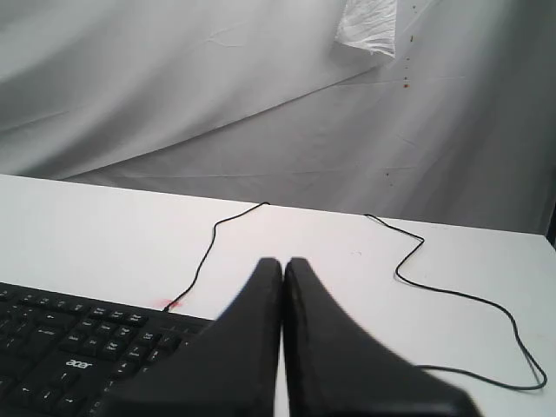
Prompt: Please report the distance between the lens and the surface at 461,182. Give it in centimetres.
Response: I'd estimate 118.3 cm.

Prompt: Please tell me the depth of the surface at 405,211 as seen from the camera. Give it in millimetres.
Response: About 1235 mm from the camera.

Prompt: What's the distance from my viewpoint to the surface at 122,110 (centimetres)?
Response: I'd say 124.8 cm.

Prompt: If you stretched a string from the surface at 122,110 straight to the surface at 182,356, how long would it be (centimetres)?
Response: I get 128.5 cm.

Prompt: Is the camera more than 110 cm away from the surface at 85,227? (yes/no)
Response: No.

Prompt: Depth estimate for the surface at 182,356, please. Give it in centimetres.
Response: That's 6.7 cm.

